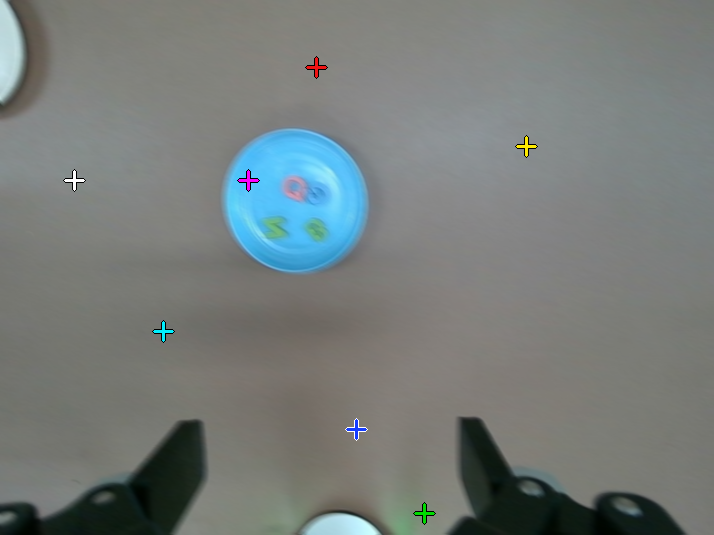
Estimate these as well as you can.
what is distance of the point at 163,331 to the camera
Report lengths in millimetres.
The distance from the camera to the point at 163,331 is 673 millimetres.
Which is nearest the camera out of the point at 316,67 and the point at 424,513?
Between the point at 316,67 and the point at 424,513, the one that comes first in depth is the point at 316,67.
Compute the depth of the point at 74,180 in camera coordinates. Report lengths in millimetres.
The point at 74,180 appears at a camera distance of 635 millimetres.
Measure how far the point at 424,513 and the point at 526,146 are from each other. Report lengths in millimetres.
Measured in 3D, the distance from the point at 424,513 to the point at 526,146 is 598 millimetres.
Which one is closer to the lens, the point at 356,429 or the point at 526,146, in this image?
Of the point at 356,429 and the point at 526,146, the shallower in depth is the point at 526,146.
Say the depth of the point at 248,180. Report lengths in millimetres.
The camera sees the point at 248,180 at a depth of 611 millimetres.
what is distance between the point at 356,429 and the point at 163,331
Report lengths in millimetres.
Measured in 3D, the distance from the point at 356,429 to the point at 163,331 is 341 millimetres.
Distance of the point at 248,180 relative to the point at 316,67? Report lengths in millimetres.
Straight-line distance, the point at 316,67 to the point at 248,180: 181 millimetres.
